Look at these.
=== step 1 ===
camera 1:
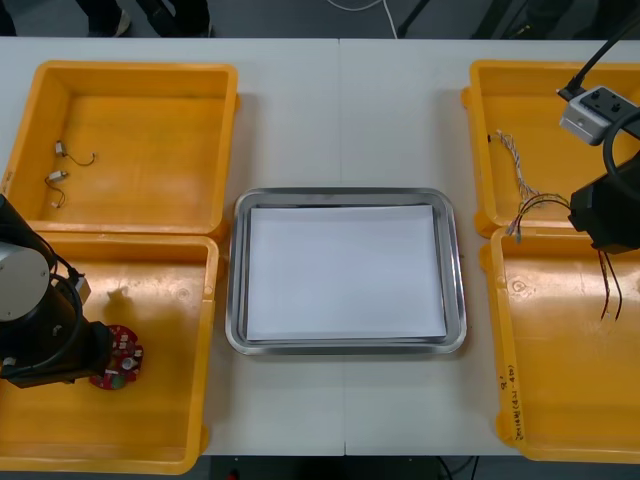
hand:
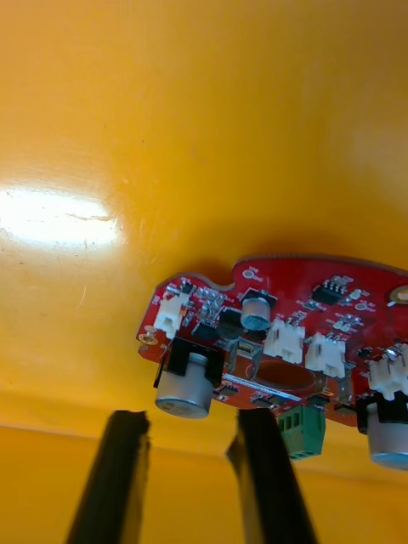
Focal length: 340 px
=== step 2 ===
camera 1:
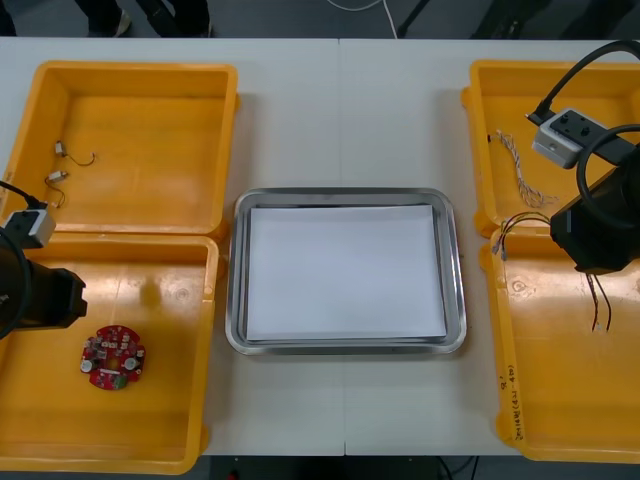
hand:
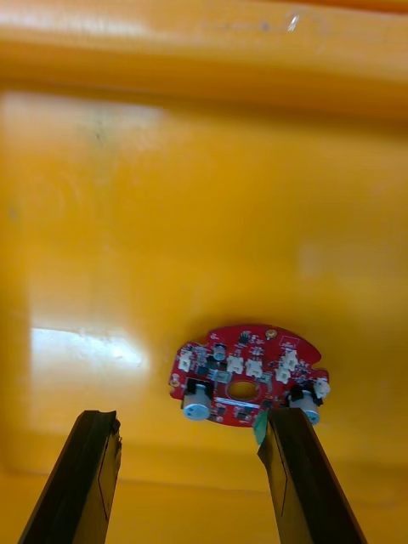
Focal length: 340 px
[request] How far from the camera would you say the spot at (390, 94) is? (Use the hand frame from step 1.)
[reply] 2.2 inches
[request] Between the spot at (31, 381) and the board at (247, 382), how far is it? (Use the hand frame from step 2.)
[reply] 5.5 inches
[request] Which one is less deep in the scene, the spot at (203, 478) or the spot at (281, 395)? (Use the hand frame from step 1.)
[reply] the spot at (281, 395)
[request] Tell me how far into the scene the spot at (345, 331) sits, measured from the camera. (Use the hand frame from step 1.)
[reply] 3.1 inches
